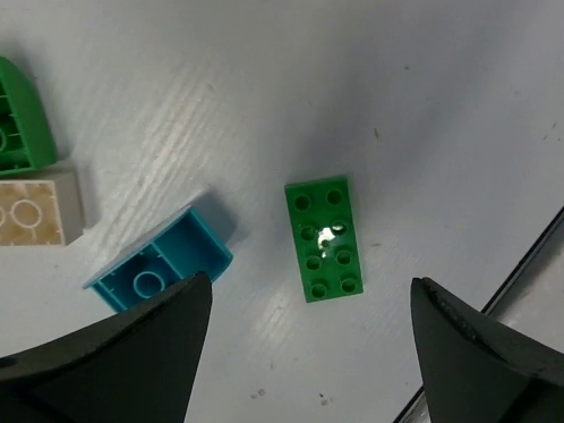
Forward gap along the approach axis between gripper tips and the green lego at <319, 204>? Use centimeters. 7.1
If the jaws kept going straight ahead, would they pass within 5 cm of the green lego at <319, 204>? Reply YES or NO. YES
